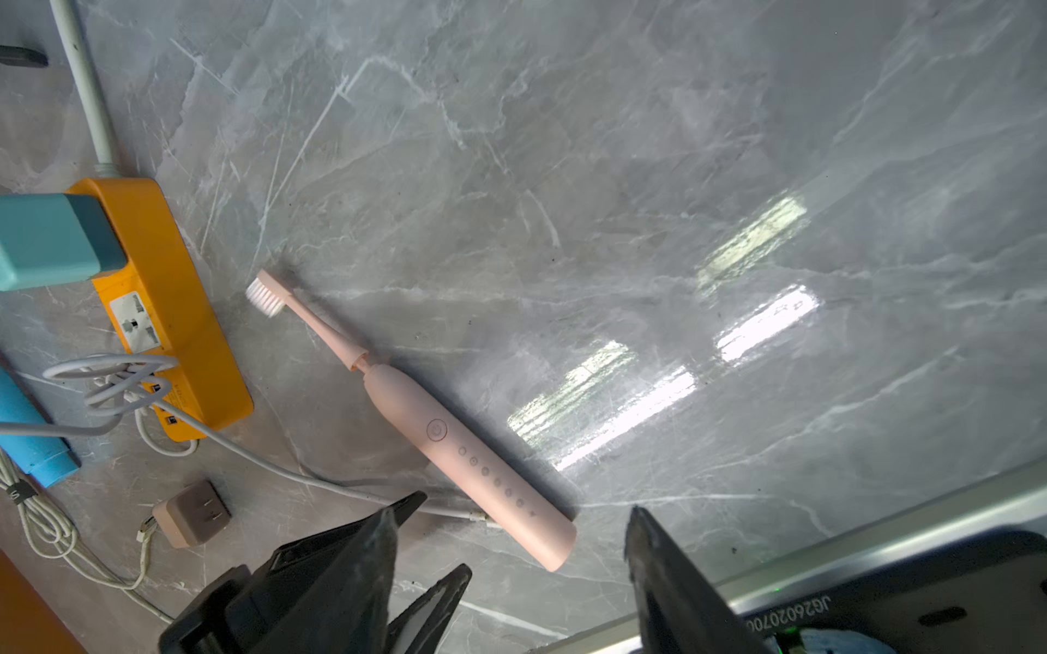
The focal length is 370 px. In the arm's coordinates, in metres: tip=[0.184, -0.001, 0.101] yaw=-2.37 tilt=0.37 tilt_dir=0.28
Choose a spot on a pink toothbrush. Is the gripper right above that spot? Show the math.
Pink toothbrush: pixel (525, 514)
Spot straight below the gripper: (575, 375)
Error right in the picture ≈ -0.019 m
Error up in the picture ≈ -0.067 m
Picture right, in the arm's axes = (cos(yaw), sin(yaw)) = (cos(-2.37), sin(-2.37)) = (-0.717, -0.697)
Picture up, in the arm's axes = (-sin(yaw), cos(yaw)) = (0.697, -0.717)
Move = error right * picture right + error up * picture up = -0.019 * (-0.717, -0.697) + (-0.067) * (0.697, -0.717) = (-0.033, 0.061) m
Target = tip + move = (0.184, -0.001) + (-0.033, 0.061) = (0.151, 0.060) m
Distance to move = sqrt((-0.033)^2 + 0.061^2) = 0.069 m
Lined up (within 0.02 m)? 0.069 >= 0.02, so no
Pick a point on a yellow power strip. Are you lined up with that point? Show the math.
Yellow power strip: pixel (154, 298)
Spot straight below the gripper: (575, 375)
Error right in the picture ≈ -0.251 m
Error up in the picture ≈ 0.022 m
Picture right, in the arm's axes = (cos(yaw), sin(yaw)) = (cos(-2.37), sin(-2.37)) = (-0.717, -0.697)
Picture up, in the arm's axes = (-sin(yaw), cos(yaw)) = (0.697, -0.717)
Move = error right * picture right + error up * picture up = -0.251 * (-0.717, -0.697) + 0.022 * (0.697, -0.717) = (0.195, 0.159) m
Target = tip + move = (0.184, -0.001) + (0.195, 0.159) = (0.379, 0.158) m
Distance to move = sqrt(0.195^2 + 0.159^2) = 0.252 m
Lined up (within 0.02 m)? 0.252 >= 0.02, so no
